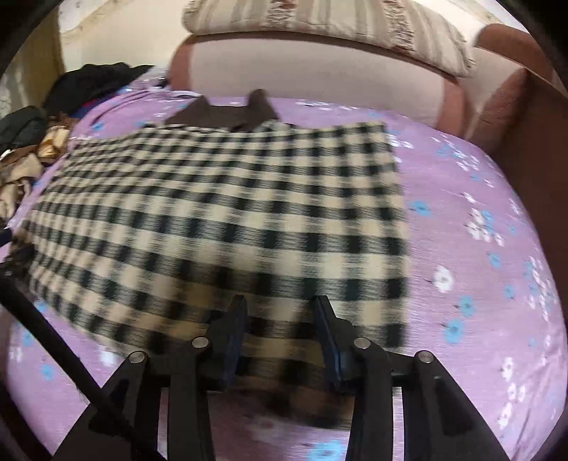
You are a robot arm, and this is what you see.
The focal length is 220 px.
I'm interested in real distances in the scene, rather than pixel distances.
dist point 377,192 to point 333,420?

Roughly 15.7 cm in a straight line.

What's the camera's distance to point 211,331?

The depth is 8.3 cm.

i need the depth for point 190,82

Roughly 40.9 cm from the viewpoint.

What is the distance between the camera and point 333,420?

Maybe 8.4 cm.

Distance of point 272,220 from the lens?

14.1 cm or so.

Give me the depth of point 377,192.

I'd estimate 15.4 cm.

